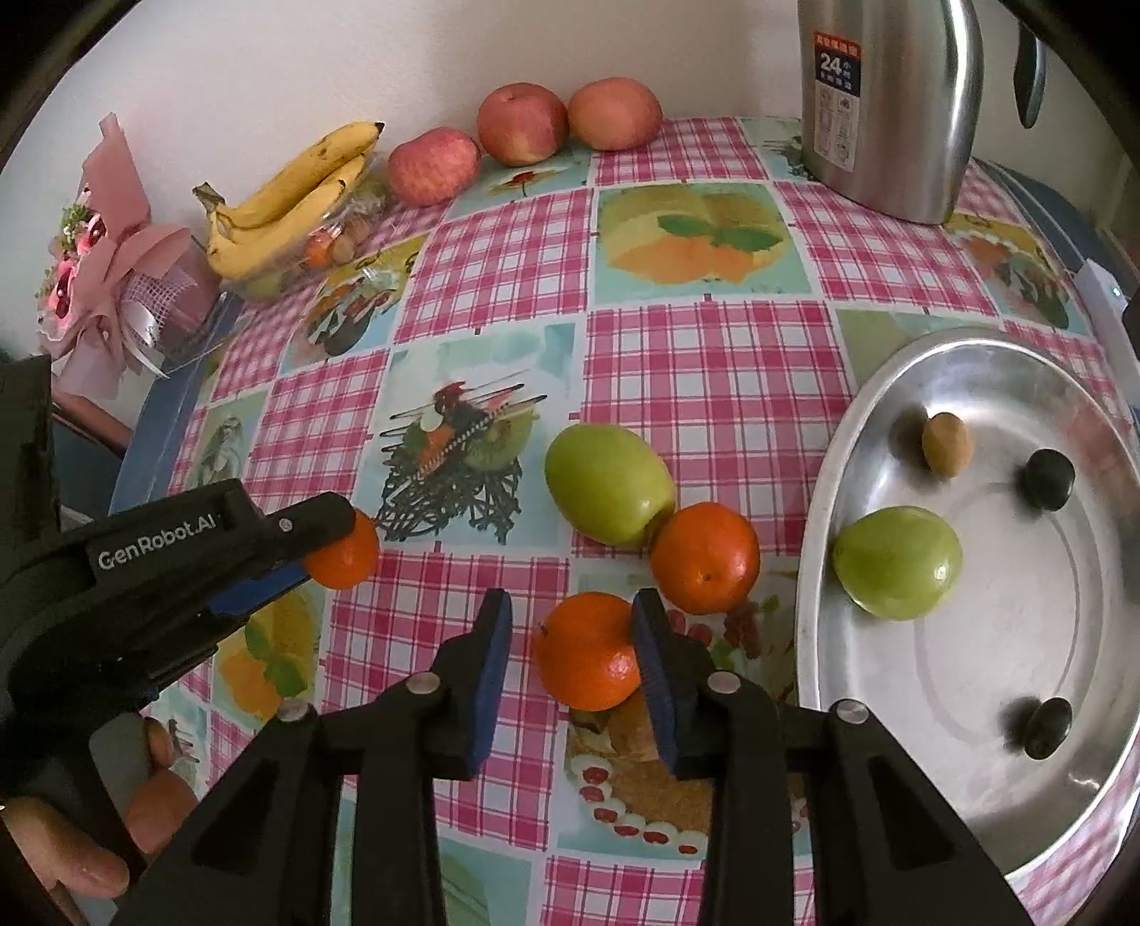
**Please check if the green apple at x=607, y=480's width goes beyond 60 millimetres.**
no

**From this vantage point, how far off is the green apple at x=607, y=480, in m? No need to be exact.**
0.14 metres

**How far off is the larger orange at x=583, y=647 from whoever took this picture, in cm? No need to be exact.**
12 centimetres

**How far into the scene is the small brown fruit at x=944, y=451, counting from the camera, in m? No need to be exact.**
0.13 metres

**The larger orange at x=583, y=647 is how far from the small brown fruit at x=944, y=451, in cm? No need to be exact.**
16 centimetres

